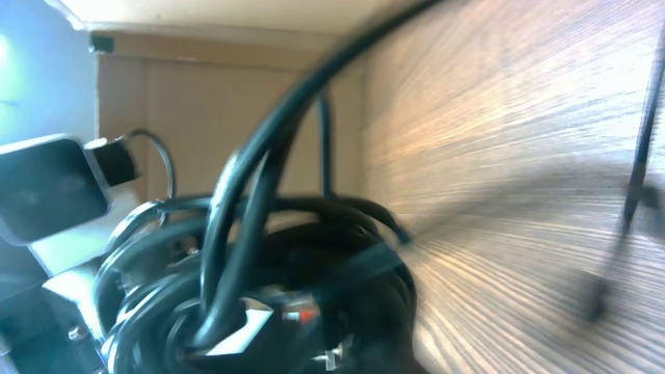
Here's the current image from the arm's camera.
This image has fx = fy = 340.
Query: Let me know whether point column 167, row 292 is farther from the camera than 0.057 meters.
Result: Yes
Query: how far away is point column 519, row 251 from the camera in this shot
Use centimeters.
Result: 26.9
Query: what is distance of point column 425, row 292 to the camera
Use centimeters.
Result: 45.8
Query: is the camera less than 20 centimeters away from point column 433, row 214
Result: No
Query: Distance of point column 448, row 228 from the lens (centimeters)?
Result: 39.8
